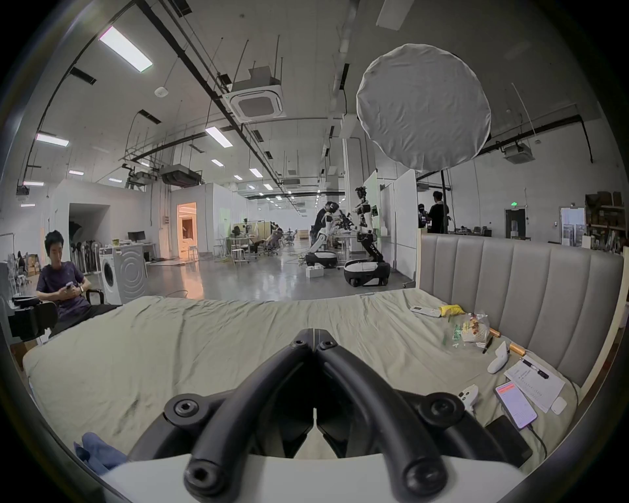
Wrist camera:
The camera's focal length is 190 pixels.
Query: camera to the point at 387,379 distance pls
No need to be exact. Say it as you would aloud.
Result: Sixteen inches.
Query: Find which of the point at 185,150 and the point at 367,109 lies farther from the camera.
Result: The point at 185,150.
Query: What depth would a depth sensor at the camera report for the point at 179,337? No need to be exact. Say it as you would aloud.
Result: Twenty-three inches.
Query: how far is it the point at 387,379 to the point at 185,150
No need to be exact. Say it as you would aloud.
Result: Three hundred twenty-nine inches.
Query: hey which is further back, the point at 251,260 or the point at 261,91
Result: The point at 251,260.
Query: Estimate how far from the lens the point at 422,252 is. No need to be exact. Say it as you would aloud.
Result: Forty inches.
